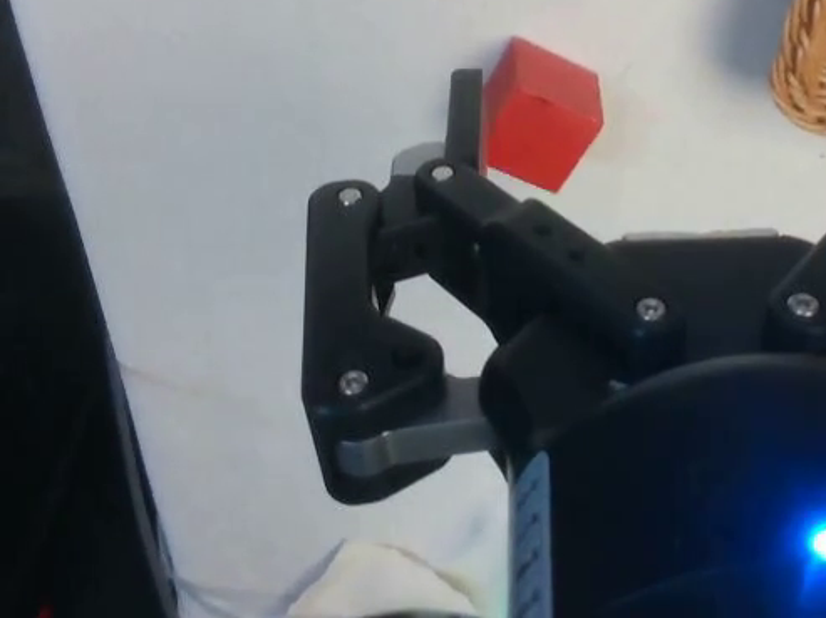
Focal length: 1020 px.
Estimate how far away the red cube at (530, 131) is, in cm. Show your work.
Physical span ~ 6.6 cm
Endpoints: (510, 174), (564, 59)
Span in pixels = sqrt((564 - 510)**2 + (174 - 59)**2) = 127 px
Distance = focal length * physical span / span in pixels = 1020 * 6.6 / 127 = 53.0 cm
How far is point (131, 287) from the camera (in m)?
0.625
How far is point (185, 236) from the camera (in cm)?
60.2
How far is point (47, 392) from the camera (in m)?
1.263
